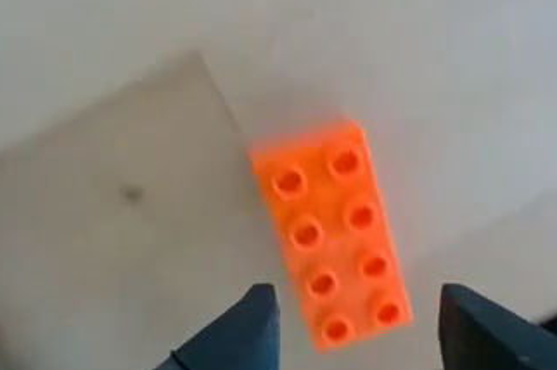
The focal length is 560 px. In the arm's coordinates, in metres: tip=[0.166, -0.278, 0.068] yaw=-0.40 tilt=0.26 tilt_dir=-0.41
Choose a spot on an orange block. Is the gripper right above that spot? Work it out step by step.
Orange block: pixel (332, 232)
Spot straight below the gripper: (280, 211)
Gap right in the picture: about 0.016 m
Gap up in the picture: about -0.006 m
Picture right, in the arm's axes = (cos(yaw), sin(yaw)) = (cos(-0.40), sin(-0.40)) = (0.921, -0.389)
Picture up, in the arm's axes = (-sin(yaw), cos(yaw)) = (0.389, 0.921)
Move = gap right * picture right + gap up * picture up = 0.016 * (0.921, -0.389) + (-0.006) * (0.389, 0.921) = (0.012, -0.012) m
Goal = tip + move = (0.166, -0.278) + (0.012, -0.012) = (0.178, -0.290) m
Length of the move = sqrt(0.012^2 + (-0.012)^2) = 0.017 m
Lined up (within 0.02 m)? 0.017 < 0.02, so yes
